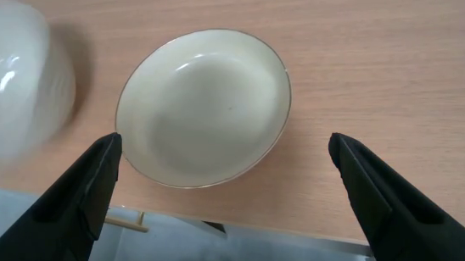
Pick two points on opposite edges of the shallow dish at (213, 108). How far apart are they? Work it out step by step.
Physical size ≈ 15.4 cm
Edge pixels: (117, 108), (289, 108)
Apparent size = 289 − 117 = 172 px
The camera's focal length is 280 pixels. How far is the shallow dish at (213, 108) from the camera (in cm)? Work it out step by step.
Distance from the camera = focal length × physical size / apparent size = 280 × 15.4 / 172 = 25.1 cm
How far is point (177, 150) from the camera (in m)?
0.251
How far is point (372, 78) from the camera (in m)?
0.231
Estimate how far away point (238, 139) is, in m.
0.240
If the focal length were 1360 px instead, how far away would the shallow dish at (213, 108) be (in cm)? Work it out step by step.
Distance from the camera = focal length × physical size / apparent size = 1360 × 15.4 / 172 = 121.8 cm
